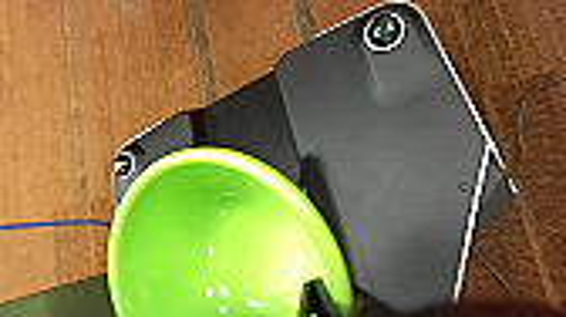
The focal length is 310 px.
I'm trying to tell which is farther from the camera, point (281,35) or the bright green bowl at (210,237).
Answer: point (281,35)
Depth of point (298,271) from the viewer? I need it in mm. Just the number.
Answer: 149
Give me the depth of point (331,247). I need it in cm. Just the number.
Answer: 11.2
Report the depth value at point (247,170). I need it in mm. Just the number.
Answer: 121
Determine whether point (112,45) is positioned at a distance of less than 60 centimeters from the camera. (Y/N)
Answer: N
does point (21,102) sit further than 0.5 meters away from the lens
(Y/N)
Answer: Y
